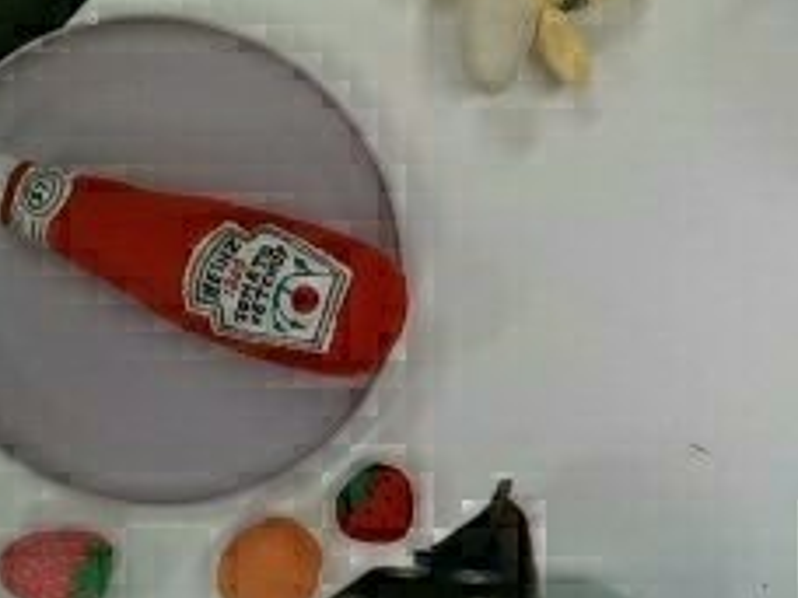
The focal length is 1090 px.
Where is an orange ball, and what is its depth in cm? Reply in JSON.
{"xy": [271, 568], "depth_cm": 56.4}
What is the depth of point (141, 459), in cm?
56.4
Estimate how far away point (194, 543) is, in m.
0.572
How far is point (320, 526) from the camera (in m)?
0.569
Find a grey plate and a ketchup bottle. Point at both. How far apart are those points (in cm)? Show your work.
Grey plate: pixel (152, 103), depth ≈ 56.5 cm
Ketchup bottle: pixel (260, 281), depth ≈ 50.6 cm
Difference in the image plane ≈ 11.7 cm
Depth difference = 56.5 − 50.6 = 5.9 cm
Total distance = √(difference in the image plane² + depth difference²) = √(11.7² + 5.9²) = 13.1 cm
